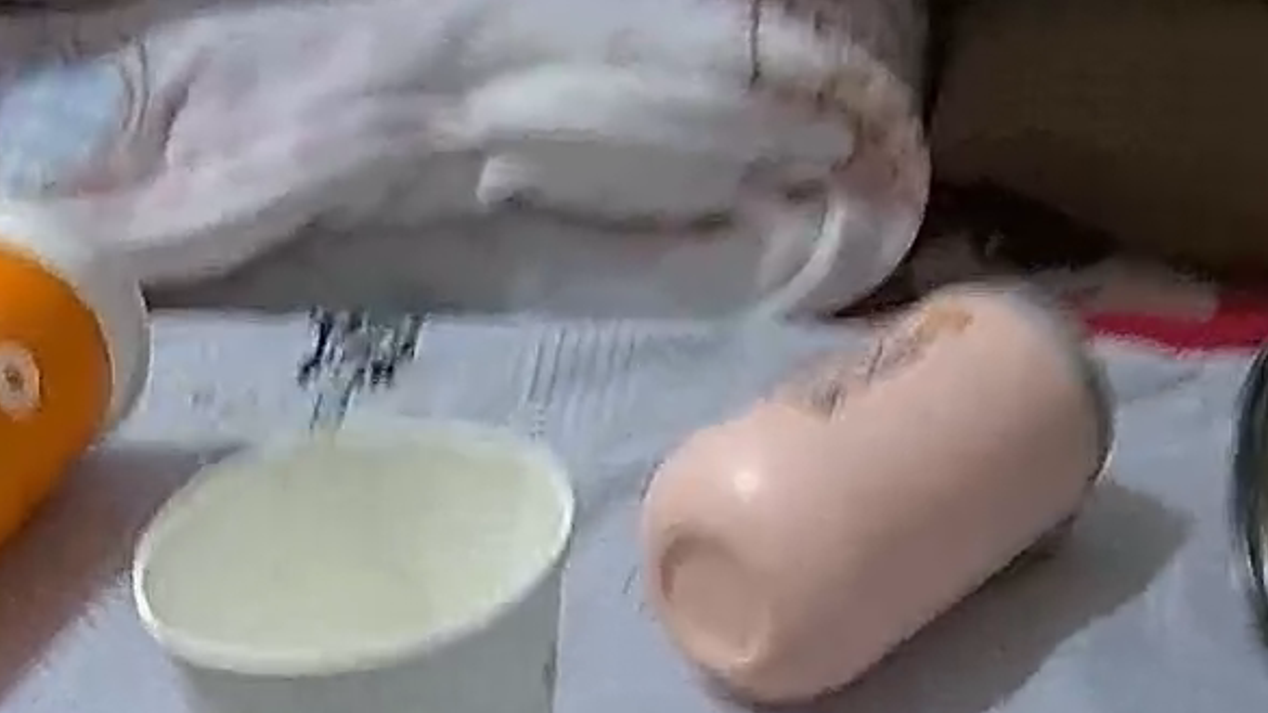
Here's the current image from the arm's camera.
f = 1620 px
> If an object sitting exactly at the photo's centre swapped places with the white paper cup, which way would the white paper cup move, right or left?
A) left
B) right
B
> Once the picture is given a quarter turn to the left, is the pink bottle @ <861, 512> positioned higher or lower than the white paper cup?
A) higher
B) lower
A
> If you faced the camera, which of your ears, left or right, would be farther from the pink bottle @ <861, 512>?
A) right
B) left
A
